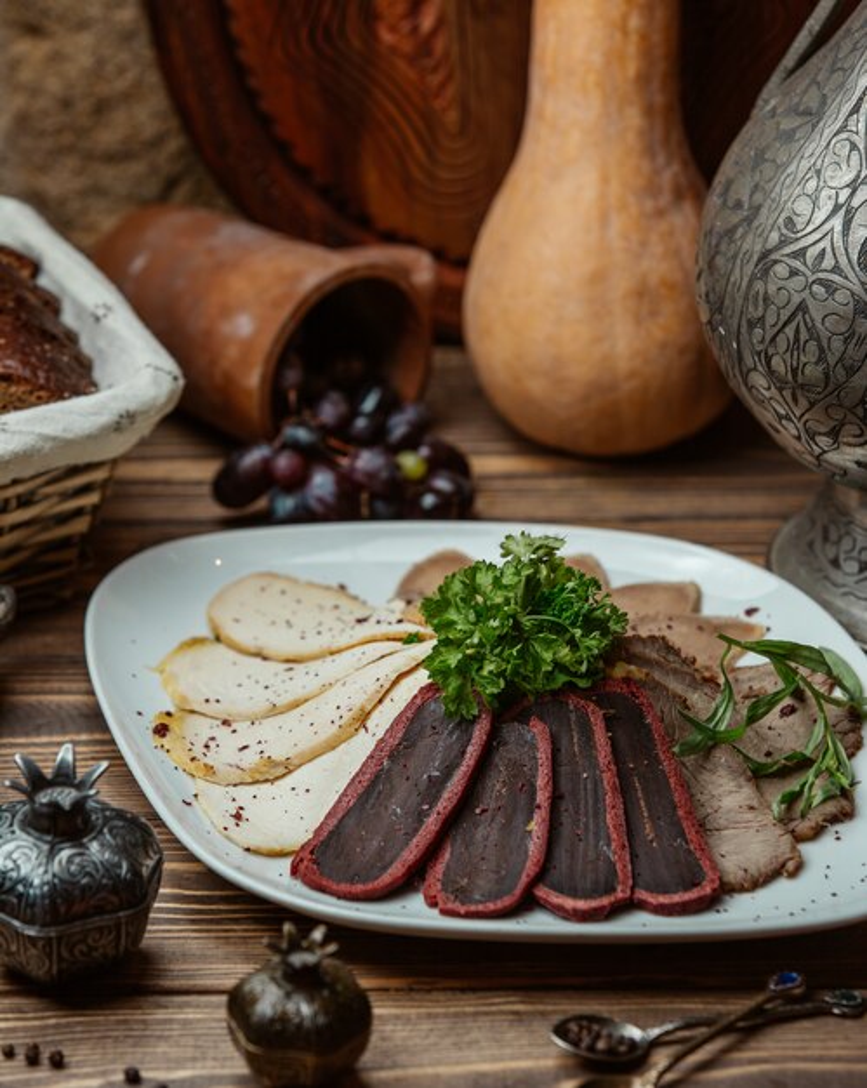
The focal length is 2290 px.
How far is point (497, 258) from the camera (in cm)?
106.9
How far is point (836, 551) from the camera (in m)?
0.93
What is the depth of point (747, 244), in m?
0.87
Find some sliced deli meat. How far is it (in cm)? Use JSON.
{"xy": [282, 730], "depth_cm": 81.5}
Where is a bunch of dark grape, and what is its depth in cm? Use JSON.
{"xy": [350, 461], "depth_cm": 102.1}
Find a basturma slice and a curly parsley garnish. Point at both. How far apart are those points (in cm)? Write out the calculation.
Basturma slice: pixel (655, 807), depth: about 74.5 cm
Curly parsley garnish: pixel (518, 626), depth: about 77.6 cm
Offset in the image plane: about 7.2 cm
Depth offset = 77.6 - 74.5 = 3.1 cm
Distance = sqrt(offset in the image plane^2 + depth offset^2) = sqrt(7.2^2 + 3.1^2) = 7.8 cm
